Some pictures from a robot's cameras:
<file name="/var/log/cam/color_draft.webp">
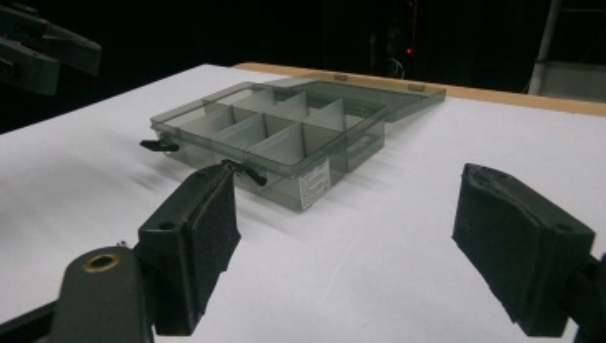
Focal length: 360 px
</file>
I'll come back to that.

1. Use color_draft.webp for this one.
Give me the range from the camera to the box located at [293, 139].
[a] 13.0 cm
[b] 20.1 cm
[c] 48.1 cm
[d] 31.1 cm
[d]
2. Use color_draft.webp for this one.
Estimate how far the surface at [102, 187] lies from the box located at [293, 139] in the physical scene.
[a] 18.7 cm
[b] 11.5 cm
[a]
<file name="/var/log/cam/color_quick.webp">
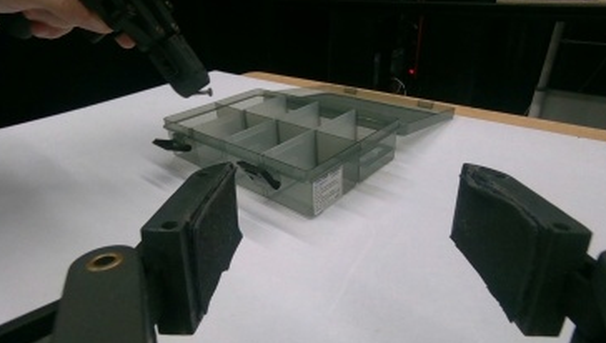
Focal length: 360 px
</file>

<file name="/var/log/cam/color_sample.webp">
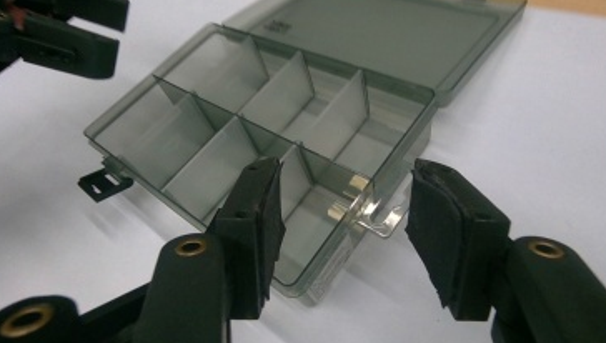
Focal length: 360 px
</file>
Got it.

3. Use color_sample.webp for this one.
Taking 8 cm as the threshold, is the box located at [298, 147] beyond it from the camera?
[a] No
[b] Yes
[b]
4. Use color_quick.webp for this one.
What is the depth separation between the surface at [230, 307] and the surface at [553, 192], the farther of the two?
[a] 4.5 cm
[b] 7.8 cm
[b]
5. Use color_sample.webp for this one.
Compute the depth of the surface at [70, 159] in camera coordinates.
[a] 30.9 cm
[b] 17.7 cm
[a]
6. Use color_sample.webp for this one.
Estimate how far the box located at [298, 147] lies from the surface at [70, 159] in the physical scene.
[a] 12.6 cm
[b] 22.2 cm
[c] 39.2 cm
[b]
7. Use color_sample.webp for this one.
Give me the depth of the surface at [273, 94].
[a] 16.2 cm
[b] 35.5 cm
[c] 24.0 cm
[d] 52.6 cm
[c]
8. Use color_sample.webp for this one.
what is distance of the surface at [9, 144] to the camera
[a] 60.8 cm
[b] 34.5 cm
[b]
